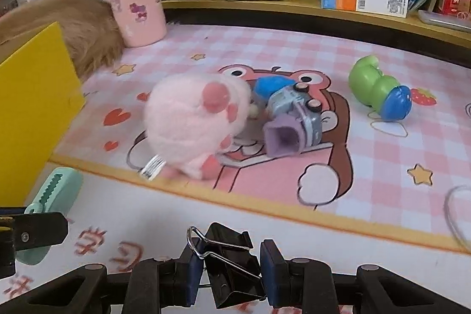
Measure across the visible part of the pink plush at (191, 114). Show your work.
True size ≈ 7.6 cm
Edge pixels: (151, 92), (233, 138)
Size in pixels = √((233 − 151)² + (138 − 92)²) = 94 px
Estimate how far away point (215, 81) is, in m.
0.221
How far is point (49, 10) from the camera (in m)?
0.437
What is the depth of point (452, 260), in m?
0.184
